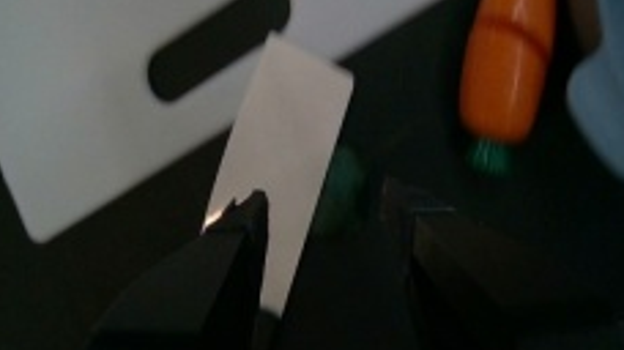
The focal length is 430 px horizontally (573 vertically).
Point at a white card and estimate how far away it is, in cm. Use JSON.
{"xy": [286, 132], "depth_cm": 23.2}
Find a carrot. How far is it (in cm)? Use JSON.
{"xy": [513, 36], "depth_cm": 19.4}
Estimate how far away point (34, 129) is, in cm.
23.8
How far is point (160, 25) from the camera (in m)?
0.231
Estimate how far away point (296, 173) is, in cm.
23.3
